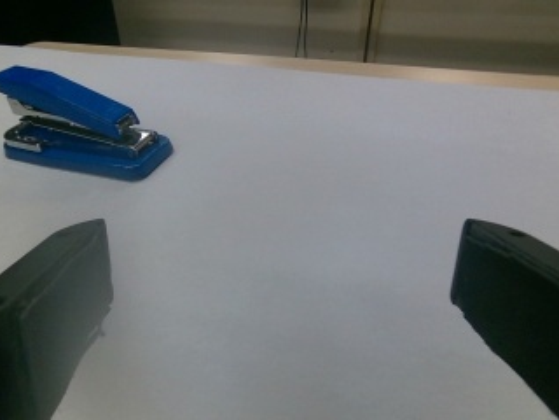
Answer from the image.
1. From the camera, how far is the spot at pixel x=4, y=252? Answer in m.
It's about 0.200 metres away.
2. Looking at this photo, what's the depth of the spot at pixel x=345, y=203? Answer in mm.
Depth: 230 millimetres.
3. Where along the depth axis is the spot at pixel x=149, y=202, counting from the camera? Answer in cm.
It's roughly 23.3 centimetres from the lens.
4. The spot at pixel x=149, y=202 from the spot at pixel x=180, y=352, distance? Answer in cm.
It comes to 10.9 centimetres.
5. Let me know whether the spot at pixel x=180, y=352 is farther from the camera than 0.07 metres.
yes
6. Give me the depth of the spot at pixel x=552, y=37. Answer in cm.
Maybe 127.5 centimetres.
